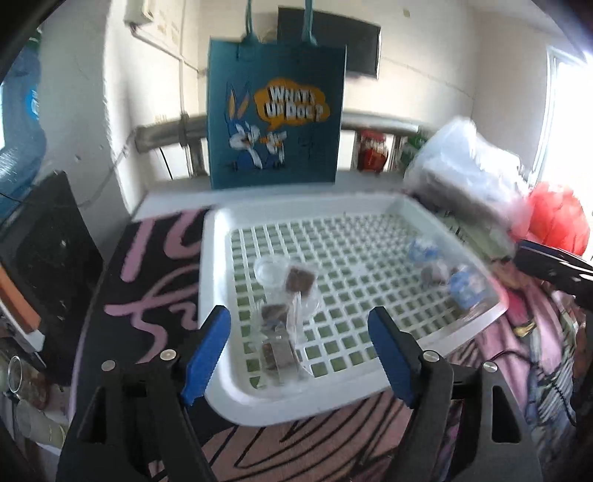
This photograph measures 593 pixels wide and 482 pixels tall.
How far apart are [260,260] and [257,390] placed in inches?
5.46

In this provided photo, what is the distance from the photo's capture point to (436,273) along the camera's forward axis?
0.22 meters

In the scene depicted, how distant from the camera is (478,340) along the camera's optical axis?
177mm

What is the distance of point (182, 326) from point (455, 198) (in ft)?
1.62

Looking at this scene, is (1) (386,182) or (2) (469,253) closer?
(2) (469,253)

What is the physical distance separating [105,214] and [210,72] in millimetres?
318

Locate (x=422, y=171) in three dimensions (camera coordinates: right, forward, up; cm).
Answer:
(26.8, 41.8, 16.6)

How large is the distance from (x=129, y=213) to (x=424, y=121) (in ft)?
7.07

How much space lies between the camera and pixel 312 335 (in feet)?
0.59

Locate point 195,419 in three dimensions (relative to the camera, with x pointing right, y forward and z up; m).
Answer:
(-0.076, 0.122, -0.127)

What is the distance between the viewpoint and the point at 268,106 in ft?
1.16

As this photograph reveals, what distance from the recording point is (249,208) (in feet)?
0.95

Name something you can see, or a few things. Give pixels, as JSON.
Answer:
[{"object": "clear plastic bag", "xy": [463, 178]}]

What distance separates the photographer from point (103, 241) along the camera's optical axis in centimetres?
32.9

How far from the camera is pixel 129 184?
13.51 inches

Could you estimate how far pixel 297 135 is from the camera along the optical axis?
39.7 centimetres

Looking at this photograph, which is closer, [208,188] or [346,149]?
[208,188]

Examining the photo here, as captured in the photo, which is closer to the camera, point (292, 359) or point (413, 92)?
point (292, 359)
